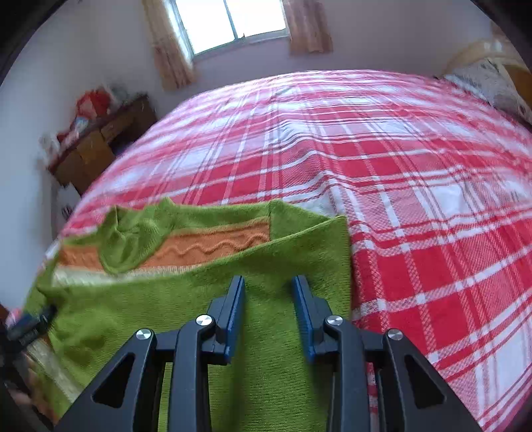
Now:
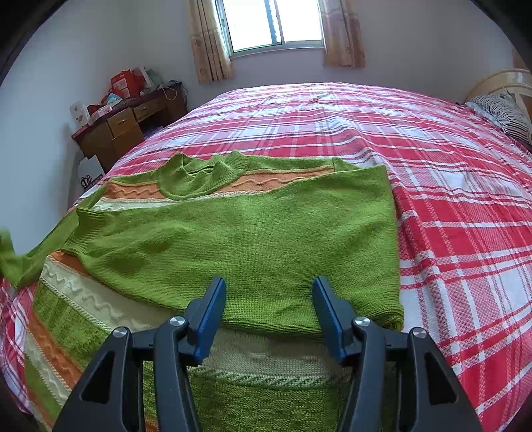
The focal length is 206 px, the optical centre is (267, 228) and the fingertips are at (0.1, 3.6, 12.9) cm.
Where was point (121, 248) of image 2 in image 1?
[73, 338]
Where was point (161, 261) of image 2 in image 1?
[101, 358]
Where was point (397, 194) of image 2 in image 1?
[357, 267]
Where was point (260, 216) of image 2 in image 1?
[176, 313]
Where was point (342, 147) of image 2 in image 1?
[292, 172]
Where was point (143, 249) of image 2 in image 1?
[88, 343]
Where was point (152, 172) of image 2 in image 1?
[96, 230]
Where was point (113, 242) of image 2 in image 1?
[69, 326]
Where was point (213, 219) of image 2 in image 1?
[134, 313]
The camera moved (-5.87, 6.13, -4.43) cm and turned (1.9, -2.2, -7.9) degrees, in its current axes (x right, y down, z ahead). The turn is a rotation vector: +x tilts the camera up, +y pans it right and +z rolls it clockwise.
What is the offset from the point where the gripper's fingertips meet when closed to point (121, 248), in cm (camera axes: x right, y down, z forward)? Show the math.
Match in image 1: (73, 338)
Lens distortion: too large to triangulate
Estimated depth ≈ 15.2 cm
Right of the camera ≈ -13.3 cm
Down from the camera ≈ 1.8 cm
From the fingertips = (right, down, depth) − fingertips = (-13.3, 1.8, 15.2) − (0.1, 3.6, 12.9) = (-13.4, -1.8, 2.3) cm
Between the fingers? no
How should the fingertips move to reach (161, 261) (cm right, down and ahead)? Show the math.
Match in image 1: (101, 358)
Lens distortion: too large to triangulate
Estimated depth ≈ 14.1 cm
Right of the camera ≈ -8.1 cm
Down from the camera ≈ 2.5 cm
From the fingertips = (right, down, depth) − fingertips = (-8.1, 2.5, 14.1) − (0.1, 3.6, 12.9) = (-8.2, -1.1, 1.2) cm
Between the fingers? no
